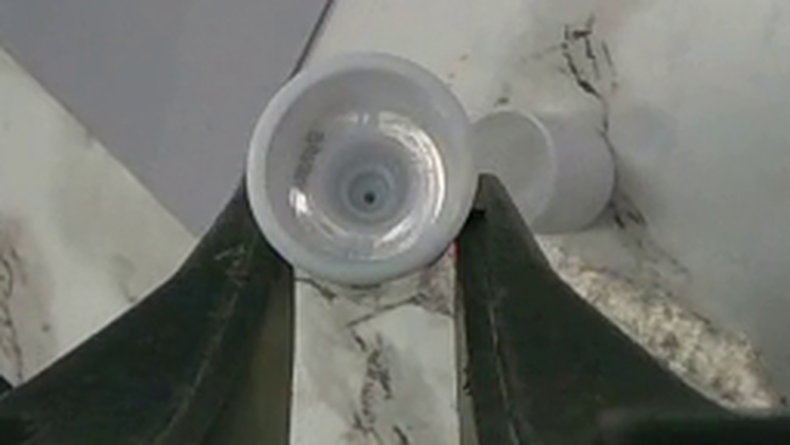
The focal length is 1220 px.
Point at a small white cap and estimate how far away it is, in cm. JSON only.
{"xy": [356, 162], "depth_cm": 12.1}
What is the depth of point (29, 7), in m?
0.291
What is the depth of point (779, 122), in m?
0.185
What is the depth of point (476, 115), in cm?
21.6
